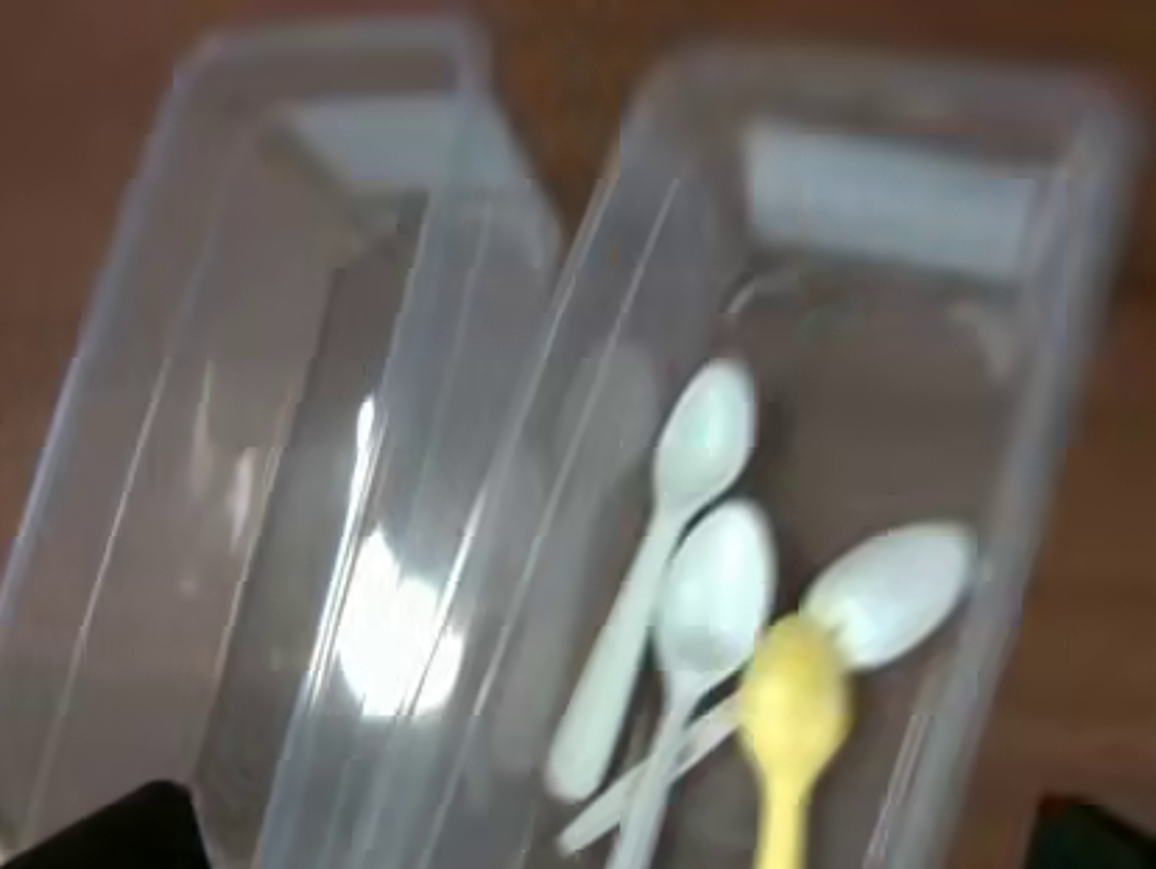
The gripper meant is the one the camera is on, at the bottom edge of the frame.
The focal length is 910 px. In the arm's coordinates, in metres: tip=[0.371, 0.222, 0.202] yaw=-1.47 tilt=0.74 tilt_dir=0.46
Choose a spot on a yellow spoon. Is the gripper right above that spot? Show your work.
Yellow spoon: pixel (783, 783)
Where the gripper would land: (816, 768)
Gap right in the picture ≈ -0.011 m
Gap up in the picture ≈ -0.005 m
Picture right, in the arm's axes = (cos(yaw), sin(yaw)) = (cos(-1.47), sin(-1.47)) = (0.101, -0.995)
Picture up, in the arm's axes = (-sin(yaw), cos(yaw)) = (0.995, 0.101)
Move = gap right · picture right + gap up · picture up = -0.011 · (0.101, -0.995) + (-0.005) · (0.995, 0.101) = (-0.006, 0.010) m
Target = tip + move = (0.371, 0.222) + (-0.006, 0.010) = (0.365, 0.232) m
Distance to move = √((-0.006)² + 0.010²) = 0.012 m
Lined up (within 0.02 m)? 0.012 < 0.02, so yes
